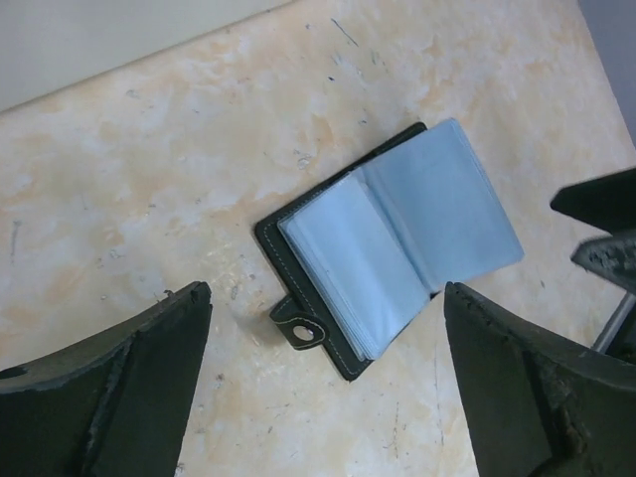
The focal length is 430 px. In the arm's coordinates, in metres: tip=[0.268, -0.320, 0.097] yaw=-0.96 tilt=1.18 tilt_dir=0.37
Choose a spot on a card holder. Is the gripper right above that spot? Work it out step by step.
Card holder: at (302, 318)
Going straight down, the gripper lands at: (242, 310)
Error right in the picture ≈ 0.028 m
Error up in the picture ≈ -0.004 m
Picture right, in the arm's axes = (cos(yaw), sin(yaw)) = (cos(-0.96), sin(-0.96)) = (0.574, -0.819)
Picture up, in the arm's axes = (-sin(yaw), cos(yaw)) = (0.819, 0.574)
Move = error right × picture right + error up × picture up = 0.028 × (0.574, -0.819) + (-0.004) × (0.819, 0.574) = (0.013, -0.025) m
Goal = tip + move = (0.268, -0.320) + (0.013, -0.025) = (0.281, -0.345) m
Distance to move = √(0.013² + (-0.025)²) = 0.028 m
Lined up (within 0.02 m)? 0.028 ≥ 0.02, so no
